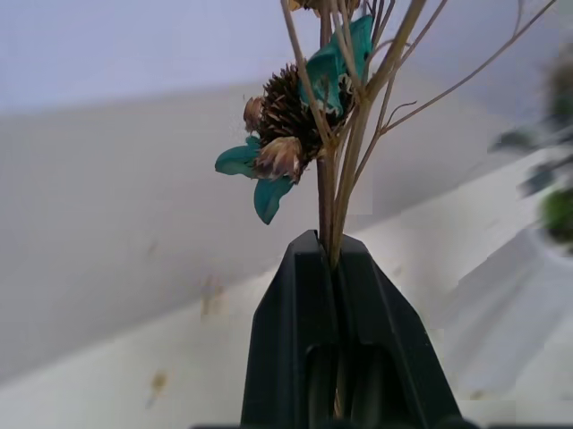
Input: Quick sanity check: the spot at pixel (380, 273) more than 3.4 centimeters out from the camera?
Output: yes
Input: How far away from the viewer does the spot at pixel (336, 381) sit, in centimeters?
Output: 6.6 centimeters
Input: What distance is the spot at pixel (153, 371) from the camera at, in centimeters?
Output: 26.0 centimeters
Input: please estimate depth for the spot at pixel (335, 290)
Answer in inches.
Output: 2.9 inches
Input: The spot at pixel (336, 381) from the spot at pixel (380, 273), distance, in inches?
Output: 0.9 inches
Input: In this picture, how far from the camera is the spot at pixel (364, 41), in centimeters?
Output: 8.0 centimeters
